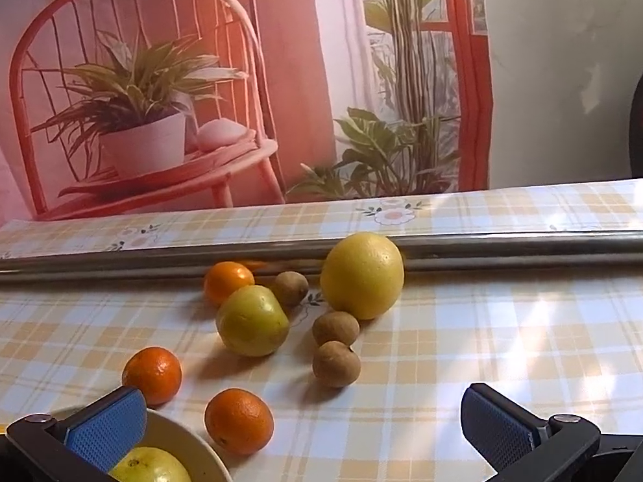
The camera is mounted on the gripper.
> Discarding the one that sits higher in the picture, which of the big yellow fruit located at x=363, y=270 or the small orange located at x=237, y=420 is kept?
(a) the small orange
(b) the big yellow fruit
a
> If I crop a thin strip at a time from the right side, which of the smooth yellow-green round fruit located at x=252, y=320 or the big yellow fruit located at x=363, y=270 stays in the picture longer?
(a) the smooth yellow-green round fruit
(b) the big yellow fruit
a
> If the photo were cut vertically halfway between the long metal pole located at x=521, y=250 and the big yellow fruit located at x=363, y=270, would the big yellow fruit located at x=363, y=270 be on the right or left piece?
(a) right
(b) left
b
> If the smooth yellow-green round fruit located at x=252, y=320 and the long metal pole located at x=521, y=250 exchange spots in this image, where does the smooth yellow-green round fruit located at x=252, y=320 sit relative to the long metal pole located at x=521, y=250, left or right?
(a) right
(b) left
a
